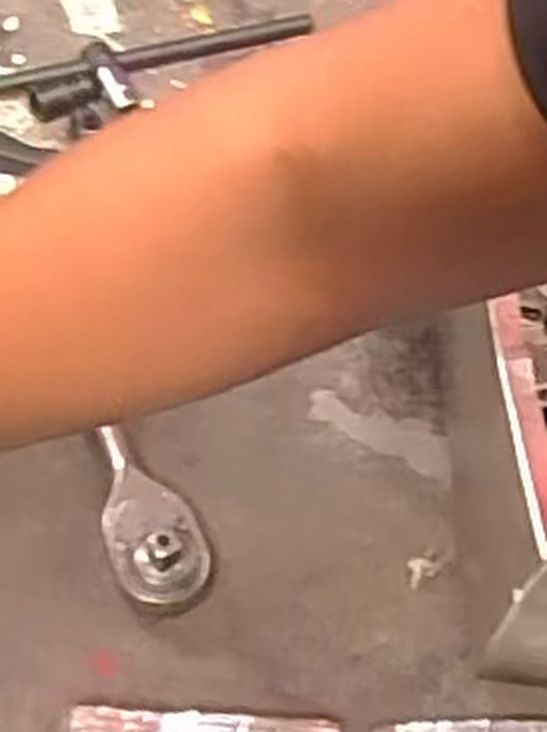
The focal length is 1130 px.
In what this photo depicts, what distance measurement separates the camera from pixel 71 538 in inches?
21.86

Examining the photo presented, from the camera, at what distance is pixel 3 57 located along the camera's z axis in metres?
0.75

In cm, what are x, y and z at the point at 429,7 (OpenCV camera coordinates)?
(3.4, -7.8, 24.2)

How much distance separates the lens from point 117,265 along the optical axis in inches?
11.38

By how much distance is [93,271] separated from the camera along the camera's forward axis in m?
0.29

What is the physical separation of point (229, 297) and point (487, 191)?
7.8 cm

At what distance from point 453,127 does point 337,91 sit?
0.03m

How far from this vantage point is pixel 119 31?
780 millimetres

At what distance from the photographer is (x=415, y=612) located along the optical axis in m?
0.56

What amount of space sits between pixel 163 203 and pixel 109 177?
0.02 metres

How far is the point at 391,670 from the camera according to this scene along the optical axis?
542 millimetres

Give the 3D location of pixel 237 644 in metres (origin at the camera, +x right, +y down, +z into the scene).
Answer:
(-0.018, 0.125, 0.535)

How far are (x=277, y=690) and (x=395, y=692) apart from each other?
0.176 ft

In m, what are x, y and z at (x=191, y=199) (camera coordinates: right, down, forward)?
(-0.020, -0.041, 0.274)

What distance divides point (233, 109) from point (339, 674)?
0.33m

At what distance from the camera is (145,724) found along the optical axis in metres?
0.49

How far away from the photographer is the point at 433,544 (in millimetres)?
577

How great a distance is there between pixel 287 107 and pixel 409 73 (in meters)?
0.03
